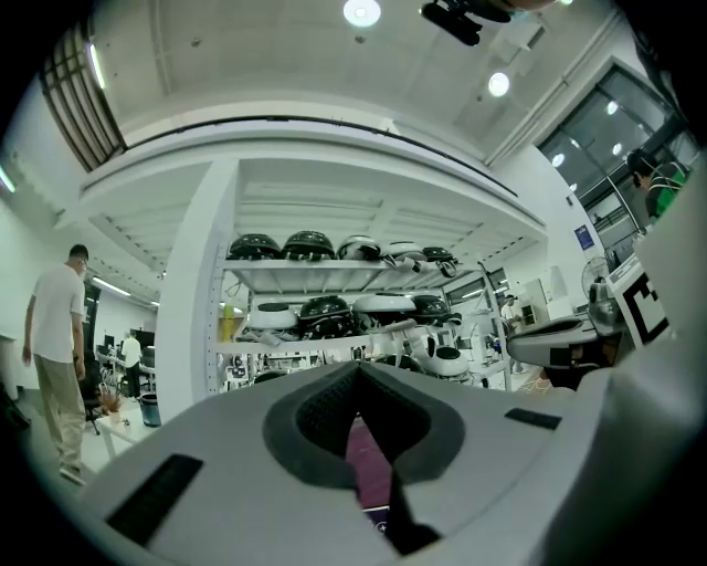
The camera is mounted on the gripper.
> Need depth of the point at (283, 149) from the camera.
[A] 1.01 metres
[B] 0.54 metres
[A]
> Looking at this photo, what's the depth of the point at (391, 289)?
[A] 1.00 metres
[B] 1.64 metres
[B]
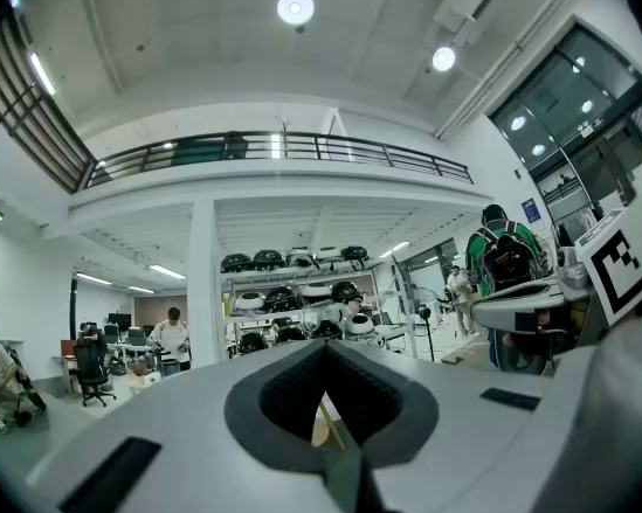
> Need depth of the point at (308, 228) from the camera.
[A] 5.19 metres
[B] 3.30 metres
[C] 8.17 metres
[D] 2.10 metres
[B]
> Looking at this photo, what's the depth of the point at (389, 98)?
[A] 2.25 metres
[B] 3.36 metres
[B]
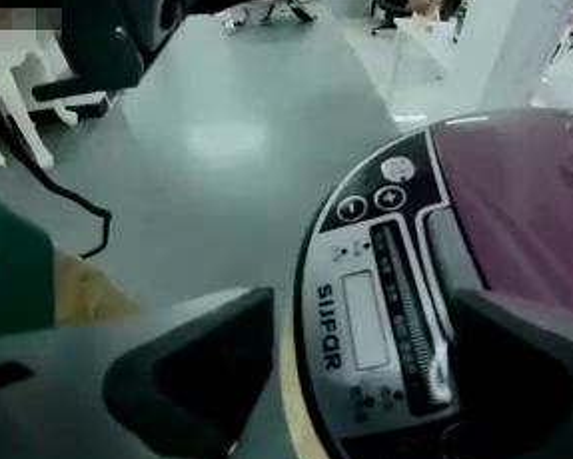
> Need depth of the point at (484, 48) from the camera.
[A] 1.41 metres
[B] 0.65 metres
[B]
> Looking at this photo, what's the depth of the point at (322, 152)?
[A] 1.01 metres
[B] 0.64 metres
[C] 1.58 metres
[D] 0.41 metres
[C]
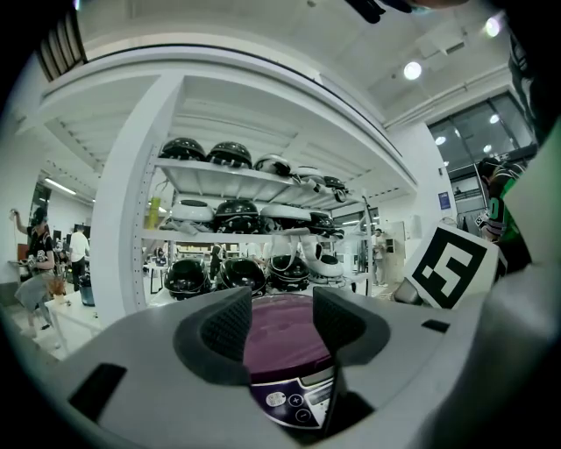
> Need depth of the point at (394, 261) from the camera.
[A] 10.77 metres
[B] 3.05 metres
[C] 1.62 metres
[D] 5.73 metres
[B]
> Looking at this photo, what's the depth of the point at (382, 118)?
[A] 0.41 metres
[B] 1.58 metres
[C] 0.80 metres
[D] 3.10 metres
[D]
